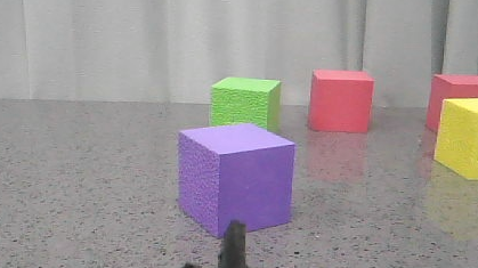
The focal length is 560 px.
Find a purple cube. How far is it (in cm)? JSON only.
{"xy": [235, 168], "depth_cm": 36.0}
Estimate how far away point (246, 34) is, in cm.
73.6
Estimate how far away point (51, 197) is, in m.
0.433
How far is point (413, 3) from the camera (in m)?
0.718
